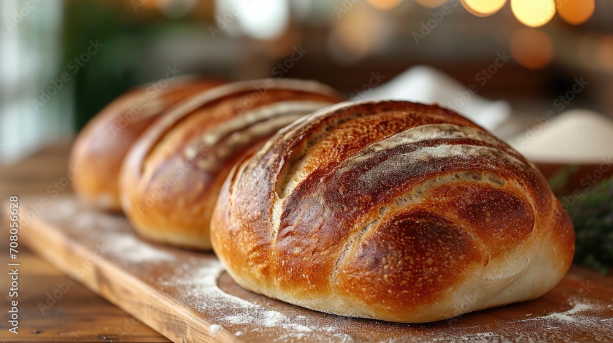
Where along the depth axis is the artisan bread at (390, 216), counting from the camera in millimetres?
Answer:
561 mm.
